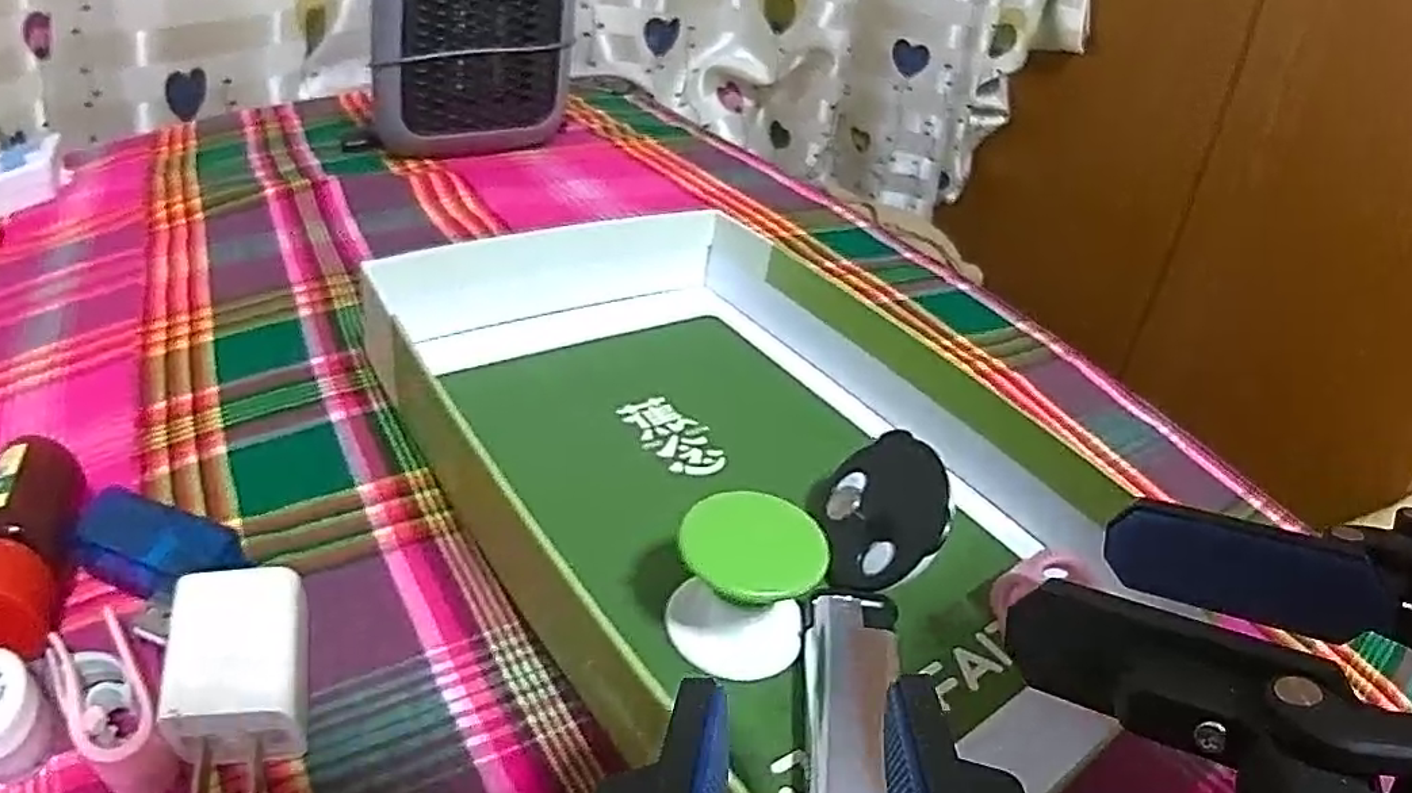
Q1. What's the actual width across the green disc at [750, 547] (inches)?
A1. 1.3 inches

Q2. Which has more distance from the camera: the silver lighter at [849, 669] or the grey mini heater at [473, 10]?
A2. The grey mini heater

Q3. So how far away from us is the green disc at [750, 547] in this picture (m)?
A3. 0.182 meters

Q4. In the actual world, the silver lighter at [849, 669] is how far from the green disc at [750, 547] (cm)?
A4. 3.6 centimeters

